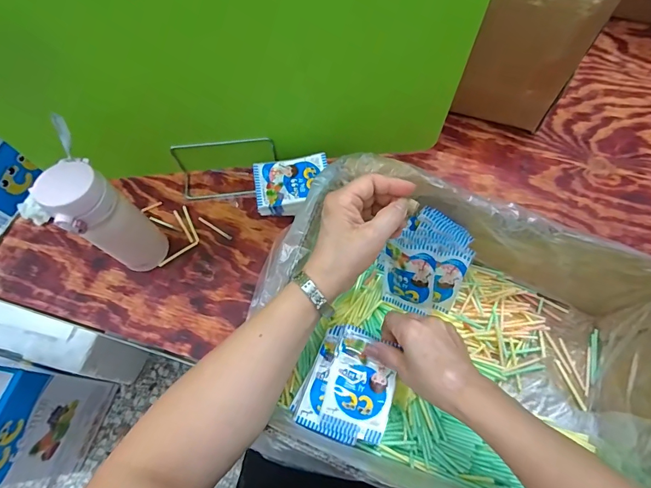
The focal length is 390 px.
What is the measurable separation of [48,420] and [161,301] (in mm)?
581

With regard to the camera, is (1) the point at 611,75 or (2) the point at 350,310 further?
(1) the point at 611,75

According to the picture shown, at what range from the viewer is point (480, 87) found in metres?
0.577

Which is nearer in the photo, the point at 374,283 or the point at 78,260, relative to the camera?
the point at 374,283

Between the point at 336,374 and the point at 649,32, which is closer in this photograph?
the point at 336,374

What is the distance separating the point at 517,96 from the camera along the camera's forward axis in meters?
0.576

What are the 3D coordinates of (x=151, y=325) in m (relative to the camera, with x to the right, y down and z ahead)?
(-0.241, 0.113, 0.556)

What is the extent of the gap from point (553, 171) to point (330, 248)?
1.604ft

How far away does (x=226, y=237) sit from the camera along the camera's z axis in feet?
1.988

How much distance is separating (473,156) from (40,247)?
2.308 ft

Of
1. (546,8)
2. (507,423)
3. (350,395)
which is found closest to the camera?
(507,423)

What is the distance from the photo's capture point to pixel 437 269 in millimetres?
445

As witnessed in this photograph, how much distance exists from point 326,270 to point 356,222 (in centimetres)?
5.1

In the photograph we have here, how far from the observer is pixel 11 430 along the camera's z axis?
31.82 inches

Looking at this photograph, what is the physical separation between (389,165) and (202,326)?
1.112 feet

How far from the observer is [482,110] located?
2.028ft

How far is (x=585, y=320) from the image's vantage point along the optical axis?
20.30 inches

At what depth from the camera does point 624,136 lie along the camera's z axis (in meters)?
0.670

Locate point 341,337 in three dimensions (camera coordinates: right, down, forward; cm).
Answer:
(1.9, 10.7, 45.4)

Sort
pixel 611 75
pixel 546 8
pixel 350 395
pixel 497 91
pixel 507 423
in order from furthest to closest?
pixel 611 75 > pixel 497 91 > pixel 546 8 > pixel 350 395 > pixel 507 423

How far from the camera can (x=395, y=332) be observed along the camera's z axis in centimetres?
39.7

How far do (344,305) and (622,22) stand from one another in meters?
0.853

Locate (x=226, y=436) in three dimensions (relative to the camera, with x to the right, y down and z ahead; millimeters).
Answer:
(-78, 153, 317)
